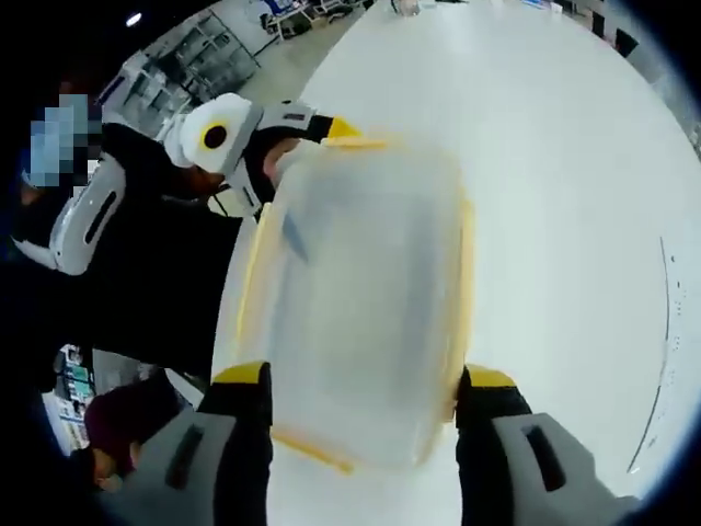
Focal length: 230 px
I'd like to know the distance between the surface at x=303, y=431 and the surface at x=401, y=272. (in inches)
7.1
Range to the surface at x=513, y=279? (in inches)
6.4
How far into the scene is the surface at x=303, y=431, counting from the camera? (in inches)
7.1
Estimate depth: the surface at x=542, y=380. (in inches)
5.1
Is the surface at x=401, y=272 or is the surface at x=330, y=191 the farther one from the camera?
surface at x=330, y=191
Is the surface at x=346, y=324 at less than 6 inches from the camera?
no
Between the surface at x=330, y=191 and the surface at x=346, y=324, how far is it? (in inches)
5.8
